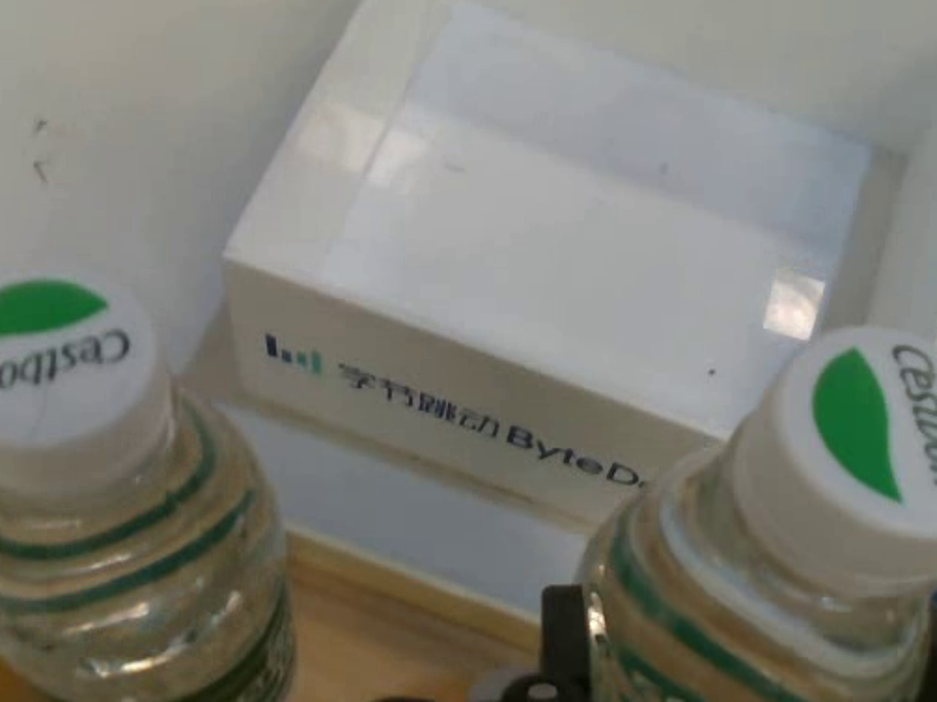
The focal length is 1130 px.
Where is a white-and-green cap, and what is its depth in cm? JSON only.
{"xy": [53, 383], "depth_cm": 16.2}
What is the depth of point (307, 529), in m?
0.350
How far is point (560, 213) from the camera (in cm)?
42.1
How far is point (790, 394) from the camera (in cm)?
13.5
